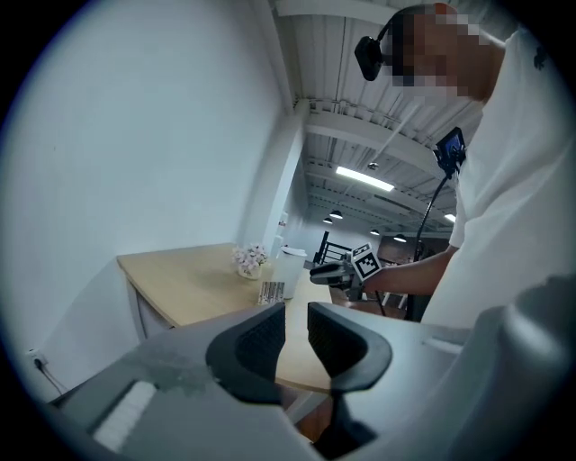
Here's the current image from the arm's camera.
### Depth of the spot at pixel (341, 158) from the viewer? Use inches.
103.2 in.

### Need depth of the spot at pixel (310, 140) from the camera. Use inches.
92.4 in.

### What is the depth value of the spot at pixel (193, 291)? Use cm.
42.1 cm.

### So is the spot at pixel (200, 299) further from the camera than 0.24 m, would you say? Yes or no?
Yes.

